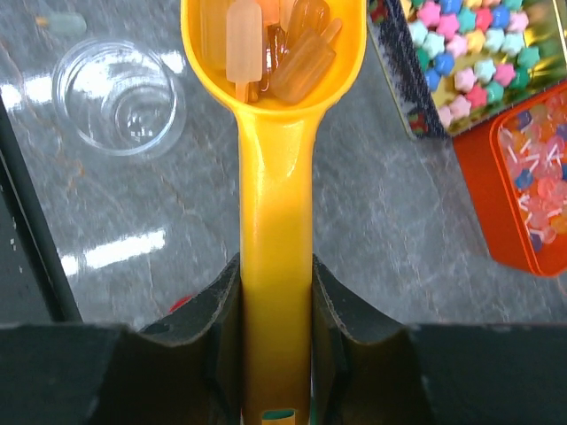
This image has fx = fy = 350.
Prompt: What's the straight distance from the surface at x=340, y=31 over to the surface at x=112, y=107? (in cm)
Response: 25.1cm

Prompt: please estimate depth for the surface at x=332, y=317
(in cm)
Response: 8.3cm

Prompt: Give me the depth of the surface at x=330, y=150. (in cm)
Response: 35.0cm

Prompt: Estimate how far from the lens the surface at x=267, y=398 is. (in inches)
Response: 4.2in

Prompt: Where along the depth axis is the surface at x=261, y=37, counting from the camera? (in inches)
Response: 4.4in

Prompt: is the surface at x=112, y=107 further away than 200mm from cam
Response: Yep

